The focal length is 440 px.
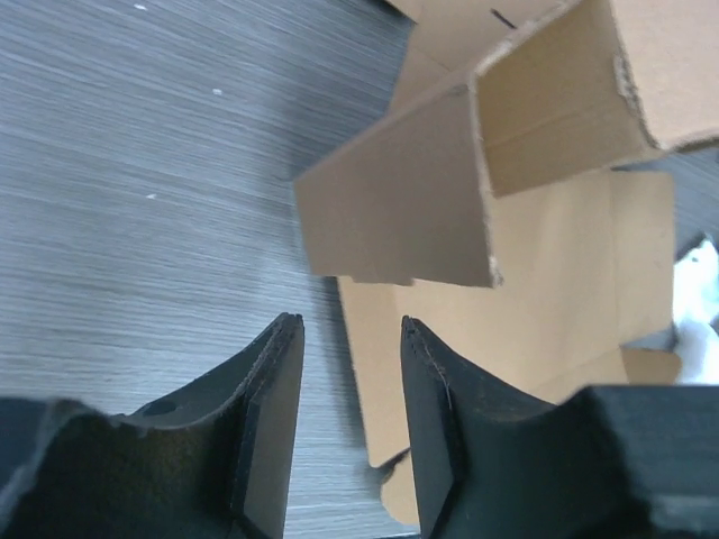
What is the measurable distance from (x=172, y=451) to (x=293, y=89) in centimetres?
26.8

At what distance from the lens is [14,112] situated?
21.6 centimetres

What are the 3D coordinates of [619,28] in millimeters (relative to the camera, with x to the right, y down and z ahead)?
(81, -76, 135)

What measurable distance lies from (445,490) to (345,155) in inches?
6.10

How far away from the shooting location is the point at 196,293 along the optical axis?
26.2 centimetres

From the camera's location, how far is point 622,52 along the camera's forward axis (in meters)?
0.136

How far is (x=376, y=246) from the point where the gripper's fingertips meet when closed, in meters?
0.055

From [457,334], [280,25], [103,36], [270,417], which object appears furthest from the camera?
[457,334]

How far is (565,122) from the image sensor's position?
15.8 cm

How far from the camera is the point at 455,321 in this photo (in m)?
0.351

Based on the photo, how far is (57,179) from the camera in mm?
226

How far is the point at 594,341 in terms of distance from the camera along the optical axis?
434 mm

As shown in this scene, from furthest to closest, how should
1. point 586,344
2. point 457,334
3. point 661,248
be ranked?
point 661,248 > point 586,344 > point 457,334

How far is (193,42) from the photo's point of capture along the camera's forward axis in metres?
0.249

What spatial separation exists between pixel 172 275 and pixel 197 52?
12.9 cm

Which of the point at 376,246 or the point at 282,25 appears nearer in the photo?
the point at 376,246

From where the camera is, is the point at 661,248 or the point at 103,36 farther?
the point at 661,248

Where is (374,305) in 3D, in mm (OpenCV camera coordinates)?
(10, 24, 315)

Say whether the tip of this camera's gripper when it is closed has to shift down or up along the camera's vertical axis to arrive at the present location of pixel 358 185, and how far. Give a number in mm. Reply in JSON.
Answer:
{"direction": "up", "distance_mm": 56}

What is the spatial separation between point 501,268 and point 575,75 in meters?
0.233

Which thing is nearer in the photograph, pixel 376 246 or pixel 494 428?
pixel 494 428

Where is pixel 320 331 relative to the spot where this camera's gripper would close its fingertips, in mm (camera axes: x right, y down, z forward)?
(-24, 22, 151)

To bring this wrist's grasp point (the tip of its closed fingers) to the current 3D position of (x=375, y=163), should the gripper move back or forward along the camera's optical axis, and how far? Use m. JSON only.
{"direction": "forward", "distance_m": 0.028}

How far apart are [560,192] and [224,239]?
29.5cm

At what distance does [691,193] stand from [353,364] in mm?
447

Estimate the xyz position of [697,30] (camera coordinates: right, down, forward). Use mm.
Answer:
(112, -80, 146)

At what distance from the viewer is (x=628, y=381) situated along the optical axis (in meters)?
0.464
